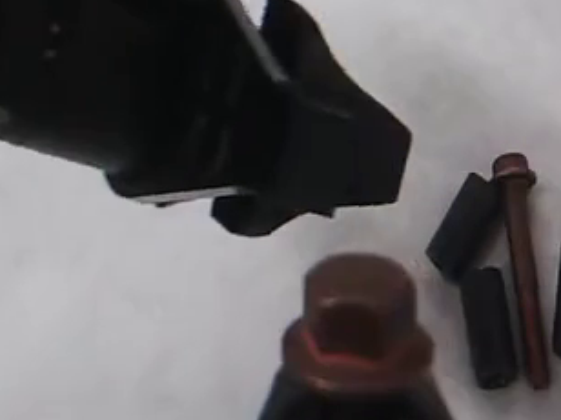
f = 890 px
Of the bolt at pixel (356, 317) and the point at (474, 280), the camera is closer to the bolt at pixel (356, 317).
The point at (363, 228) and the bolt at pixel (356, 317) sit about 0.267 m from each other.
Of the point at (520, 135) and the point at (357, 359), the camera is farther from the point at (520, 135).
